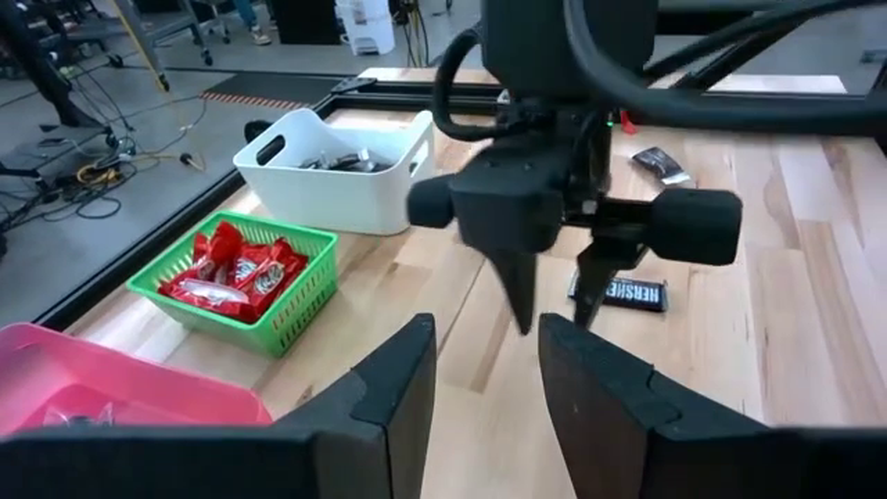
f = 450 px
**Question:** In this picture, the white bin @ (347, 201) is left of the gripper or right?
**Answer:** My answer: left.

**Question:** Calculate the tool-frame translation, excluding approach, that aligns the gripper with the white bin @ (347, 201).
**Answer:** It's 11 cm to the left and 5 cm down in the gripper's frame.

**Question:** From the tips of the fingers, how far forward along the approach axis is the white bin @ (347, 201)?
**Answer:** Approx. 34 cm.

